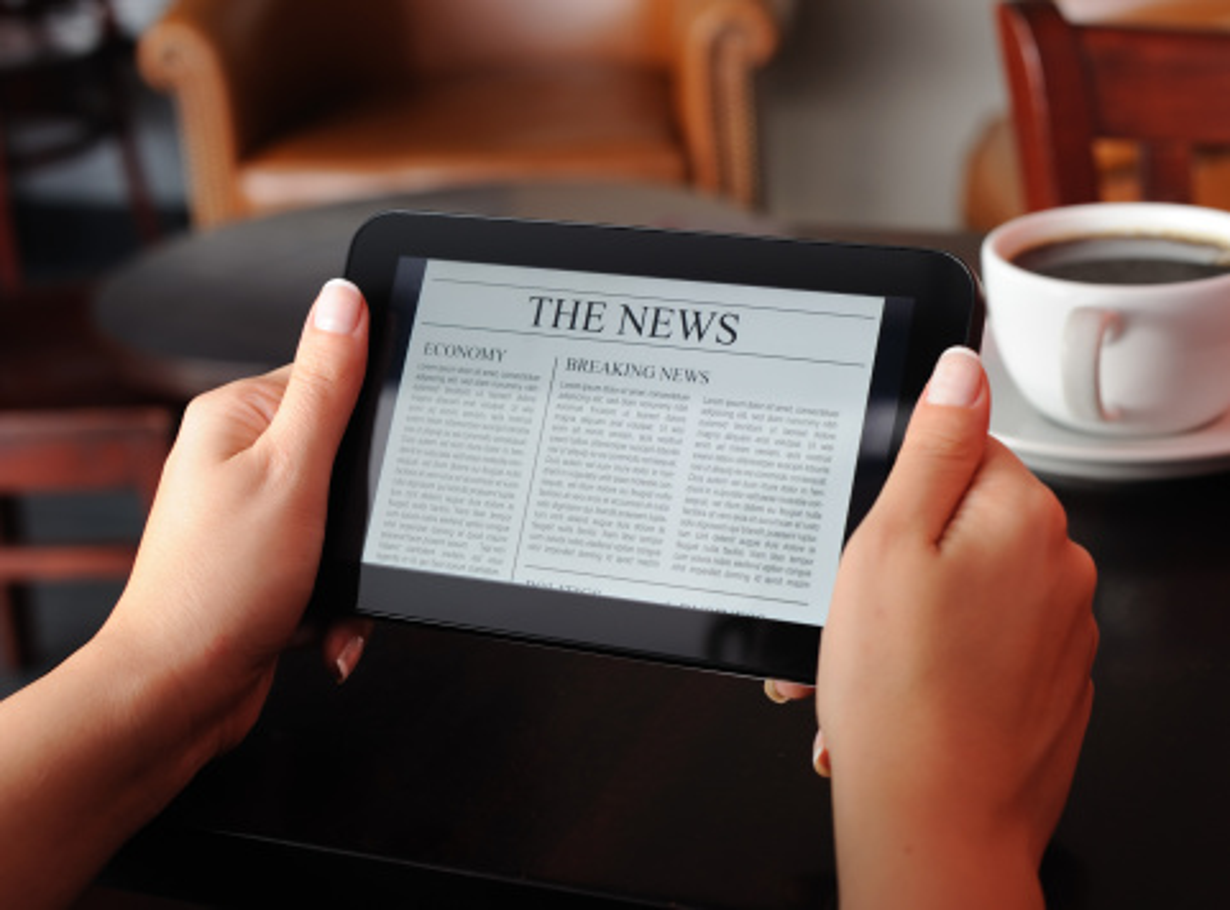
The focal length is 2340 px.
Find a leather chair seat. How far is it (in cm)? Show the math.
Location: (474, 134)
Endpoints: (244, 169), (668, 113)
Apparent size = √((668 − 244)² + (169 − 113)²) = 428 px
Real size ≈ 47.8 cm
Depth = focal length × real size ÷ apparent size = 2340 × 47.8 ÷ 428 = 261.3 cm
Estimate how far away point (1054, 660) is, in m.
0.788
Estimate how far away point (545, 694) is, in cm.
90.8
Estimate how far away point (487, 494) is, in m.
0.874
